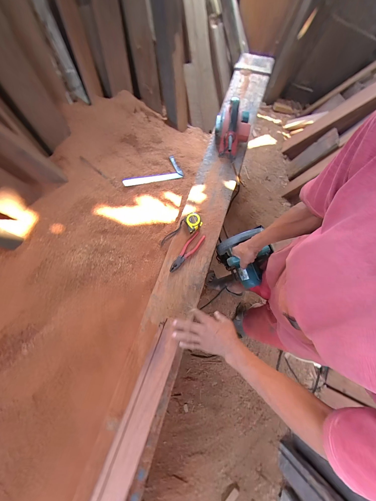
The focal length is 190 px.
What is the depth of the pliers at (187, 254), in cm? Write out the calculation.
Edge pixels: (202, 236), (172, 272)
Real size across the view ≈ 18.4 cm
Size in pixels = √((202 − 172)² + (272 − 236)²) = 47 px
Distance = focal length × real size ÷ size in pixels = 190 × 18.4 ÷ 47 = 74.4 cm
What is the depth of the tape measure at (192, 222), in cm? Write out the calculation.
Edge pixels: (189, 213), (197, 230)
Real size across the view ≈ 7.6 cm
Size in pixels = √((197 − 189)² + (230 − 213)²) = 19 px
Distance = focal length × real size ÷ size in pixels = 190 × 7.6 ÷ 19 = 76.0 cm
